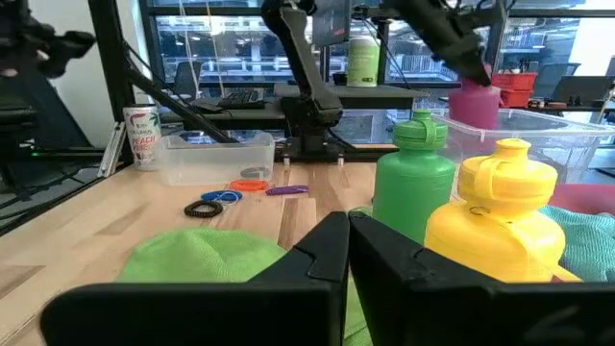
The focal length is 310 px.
depth reading for the spot at pixel 472,146 - 440 mm
depth reading for the spot at pixel 419,257 - 69 mm
depth reading for the spot at pixel 445,252 - 186 mm
